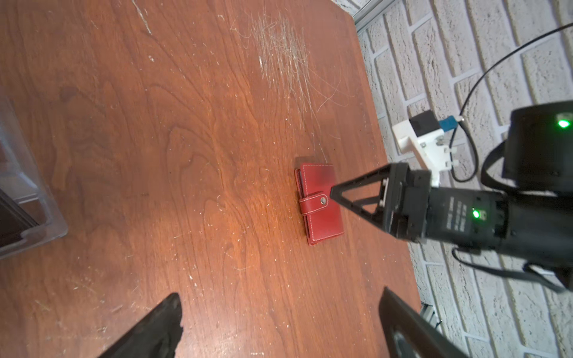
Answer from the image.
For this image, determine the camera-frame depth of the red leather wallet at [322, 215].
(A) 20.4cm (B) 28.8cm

(B)

